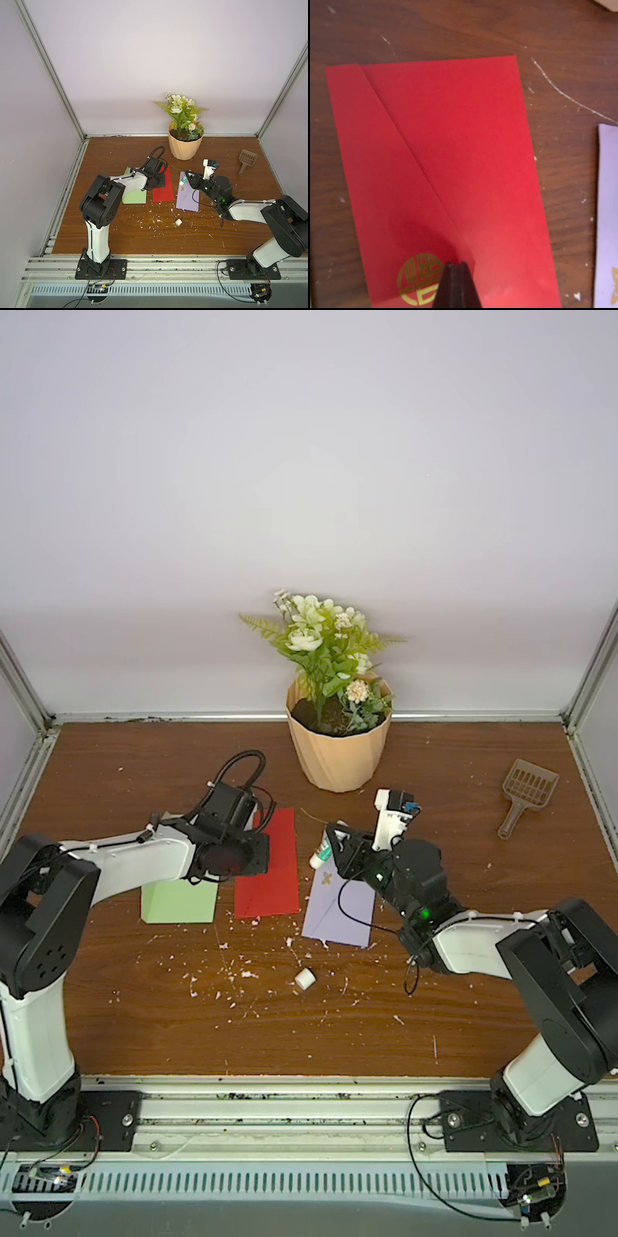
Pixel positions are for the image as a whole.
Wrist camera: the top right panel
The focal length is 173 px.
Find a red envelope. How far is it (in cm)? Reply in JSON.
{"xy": [460, 146], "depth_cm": 9.9}
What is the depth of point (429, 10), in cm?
9.7
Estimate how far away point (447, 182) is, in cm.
9.6
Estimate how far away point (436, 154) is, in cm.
9.6
